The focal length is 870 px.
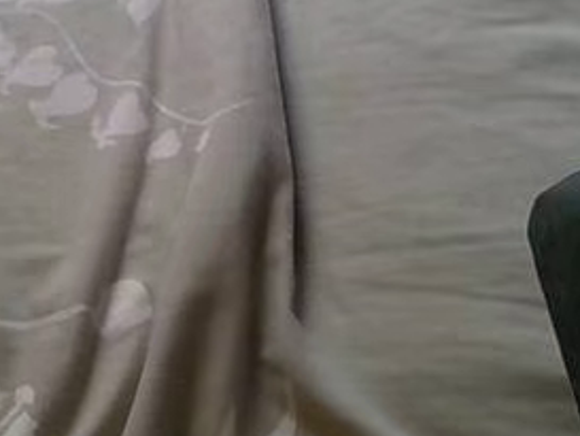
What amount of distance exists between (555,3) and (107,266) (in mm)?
205

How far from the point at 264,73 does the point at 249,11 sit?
3.3 cm

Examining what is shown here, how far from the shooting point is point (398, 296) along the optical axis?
29.4 cm

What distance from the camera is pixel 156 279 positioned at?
292 millimetres

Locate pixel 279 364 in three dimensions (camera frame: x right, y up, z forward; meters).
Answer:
(-0.005, -0.047, 0.284)

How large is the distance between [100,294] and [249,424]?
6.6 cm

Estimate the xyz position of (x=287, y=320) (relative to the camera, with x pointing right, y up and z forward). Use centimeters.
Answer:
(-0.2, -3.4, 29.0)

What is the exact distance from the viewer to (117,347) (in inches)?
11.11

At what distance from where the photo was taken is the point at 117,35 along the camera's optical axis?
34.6 centimetres

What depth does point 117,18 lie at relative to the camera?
351mm

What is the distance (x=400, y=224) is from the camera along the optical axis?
0.306 metres

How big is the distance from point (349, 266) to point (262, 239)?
3.1 cm

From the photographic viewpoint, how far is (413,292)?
0.967ft

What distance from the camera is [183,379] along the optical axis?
10.94 inches

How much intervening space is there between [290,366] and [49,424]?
0.260 feet

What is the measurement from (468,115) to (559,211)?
0.230 meters

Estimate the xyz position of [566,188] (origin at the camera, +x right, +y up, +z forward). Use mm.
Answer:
(31, 4, 102)

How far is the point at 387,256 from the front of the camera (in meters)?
0.301
